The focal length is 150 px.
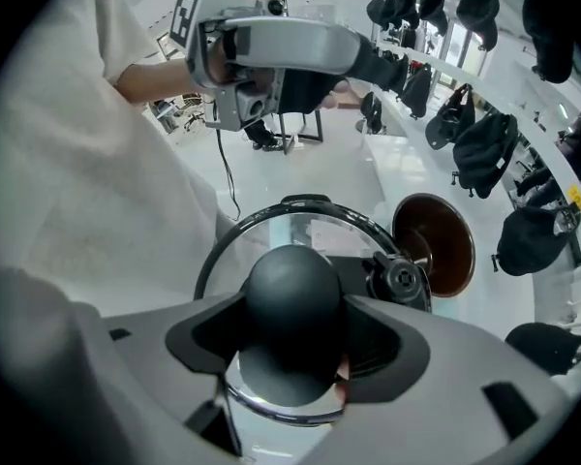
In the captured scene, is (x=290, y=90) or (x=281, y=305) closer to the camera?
(x=281, y=305)

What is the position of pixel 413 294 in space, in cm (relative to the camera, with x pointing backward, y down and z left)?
(-9.6, 5.4, -10.3)

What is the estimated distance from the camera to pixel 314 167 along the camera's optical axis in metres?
1.373

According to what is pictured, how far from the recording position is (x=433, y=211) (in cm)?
25.9

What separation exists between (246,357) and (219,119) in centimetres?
22.7

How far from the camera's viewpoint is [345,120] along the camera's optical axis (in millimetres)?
1639

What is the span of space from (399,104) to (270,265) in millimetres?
1111

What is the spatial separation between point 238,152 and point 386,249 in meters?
2.000

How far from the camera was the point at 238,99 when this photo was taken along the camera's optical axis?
10.3 cm

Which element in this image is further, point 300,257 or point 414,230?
point 414,230

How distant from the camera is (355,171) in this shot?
1.286 meters

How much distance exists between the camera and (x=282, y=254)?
0.341 ft

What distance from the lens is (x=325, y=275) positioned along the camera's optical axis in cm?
9.8

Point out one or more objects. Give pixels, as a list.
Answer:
- lid (308,229)

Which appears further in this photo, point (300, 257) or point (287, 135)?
point (287, 135)

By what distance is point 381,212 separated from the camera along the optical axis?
110.7 cm

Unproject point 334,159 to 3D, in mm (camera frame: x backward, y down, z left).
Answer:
(-1377, -759, -455)

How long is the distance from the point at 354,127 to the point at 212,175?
1928 mm
